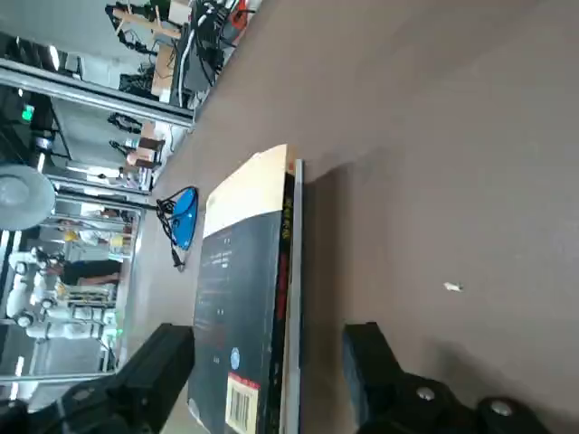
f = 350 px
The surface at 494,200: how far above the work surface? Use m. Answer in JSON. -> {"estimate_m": 0.000}
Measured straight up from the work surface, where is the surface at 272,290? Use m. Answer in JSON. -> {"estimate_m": 0.050}
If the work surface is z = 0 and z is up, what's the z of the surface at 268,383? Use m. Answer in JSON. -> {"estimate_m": 0.049}
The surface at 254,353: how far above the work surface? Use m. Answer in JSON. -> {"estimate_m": 0.053}
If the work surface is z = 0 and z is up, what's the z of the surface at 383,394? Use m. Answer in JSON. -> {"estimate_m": 0.071}
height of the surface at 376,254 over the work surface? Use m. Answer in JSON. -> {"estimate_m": 0.000}
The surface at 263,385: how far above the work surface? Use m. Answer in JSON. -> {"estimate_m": 0.051}
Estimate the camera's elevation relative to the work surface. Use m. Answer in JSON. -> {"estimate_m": 0.145}
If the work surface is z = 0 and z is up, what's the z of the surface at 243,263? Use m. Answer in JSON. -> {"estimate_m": 0.055}
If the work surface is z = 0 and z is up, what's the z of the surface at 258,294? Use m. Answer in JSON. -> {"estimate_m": 0.053}
